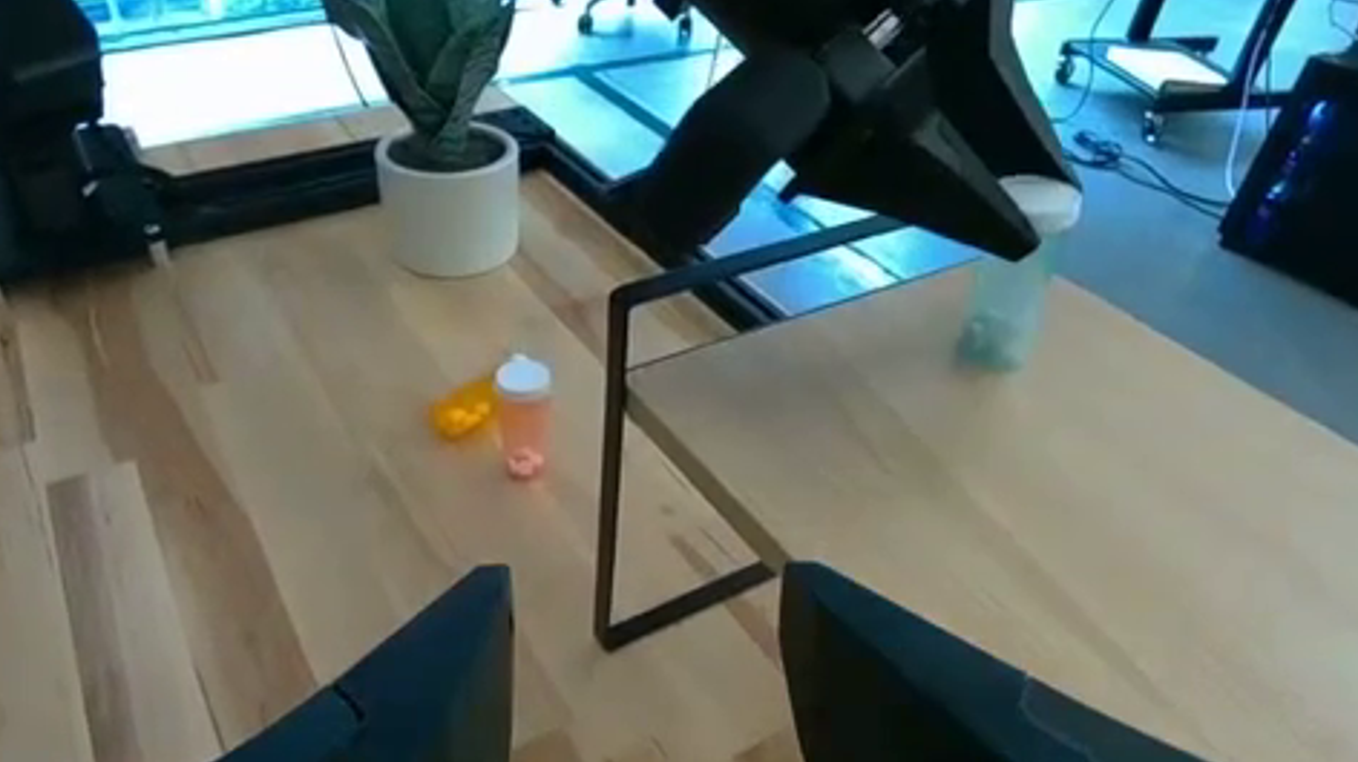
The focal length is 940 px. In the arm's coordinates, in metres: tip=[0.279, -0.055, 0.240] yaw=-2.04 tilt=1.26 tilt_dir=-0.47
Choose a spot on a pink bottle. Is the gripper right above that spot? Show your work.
Pink bottle: pixel (519, 381)
Where the gripper would land: below the picture
Error right in the picture ≈ -0.037 m
Error up in the picture ≈ 0.304 m
Picture right, in the arm's axes = (cos(yaw), sin(yaw)) = (cos(-2.04), sin(-2.04)) = (-0.452, -0.892)
Picture up, in the arm's axes = (-sin(yaw), cos(yaw)) = (0.892, -0.452)
Move = error right × picture right + error up × picture up = -0.037 × (-0.452, -0.892) + 0.304 × (0.892, -0.452) = (0.288, -0.104) m
New position = tip + move = (0.279, -0.055) + (0.288, -0.104) = (0.567, -0.159) m
Length of the move = √(0.288² + (-0.104)²) = 0.306 m
Lined up (within 0.02 m)? 0.306 ≥ 0.02, so no
